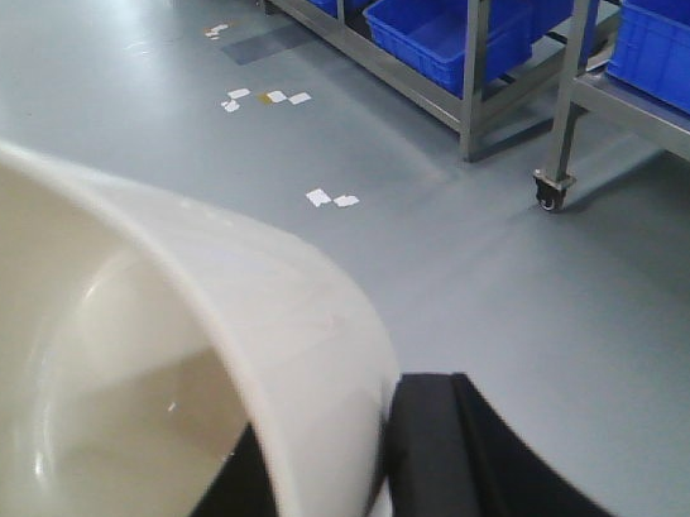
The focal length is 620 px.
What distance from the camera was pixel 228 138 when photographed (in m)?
1.947

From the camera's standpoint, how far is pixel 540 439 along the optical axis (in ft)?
3.749

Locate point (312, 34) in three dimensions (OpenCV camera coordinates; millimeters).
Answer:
(-127, -863, 2389)

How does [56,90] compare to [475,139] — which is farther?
[56,90]

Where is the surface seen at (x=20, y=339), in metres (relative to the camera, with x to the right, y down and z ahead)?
(-0.091, 0.023, 0.178)

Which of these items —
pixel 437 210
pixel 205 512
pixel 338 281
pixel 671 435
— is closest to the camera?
pixel 205 512

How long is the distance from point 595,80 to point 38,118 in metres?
1.772

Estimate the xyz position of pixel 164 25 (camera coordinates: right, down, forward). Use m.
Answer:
(-0.734, -0.948, 2.548)

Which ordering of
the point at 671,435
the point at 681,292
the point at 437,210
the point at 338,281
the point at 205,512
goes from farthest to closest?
1. the point at 437,210
2. the point at 681,292
3. the point at 671,435
4. the point at 338,281
5. the point at 205,512

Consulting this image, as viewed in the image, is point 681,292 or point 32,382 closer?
point 32,382

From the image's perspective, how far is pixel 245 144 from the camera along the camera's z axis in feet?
6.286

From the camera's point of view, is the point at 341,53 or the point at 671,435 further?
the point at 341,53

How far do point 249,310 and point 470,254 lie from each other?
142.2cm

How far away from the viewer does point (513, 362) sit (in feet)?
4.151

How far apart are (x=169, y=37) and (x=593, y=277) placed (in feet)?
6.189

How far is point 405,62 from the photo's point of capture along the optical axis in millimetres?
1801

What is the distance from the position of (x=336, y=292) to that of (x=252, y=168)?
1.720 metres

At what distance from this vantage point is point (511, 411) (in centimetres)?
118.8

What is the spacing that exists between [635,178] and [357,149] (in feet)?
2.527

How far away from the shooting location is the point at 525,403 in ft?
3.919

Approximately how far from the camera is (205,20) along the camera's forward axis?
255.2 cm

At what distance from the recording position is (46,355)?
0.181 metres

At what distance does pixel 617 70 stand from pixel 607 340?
572 mm
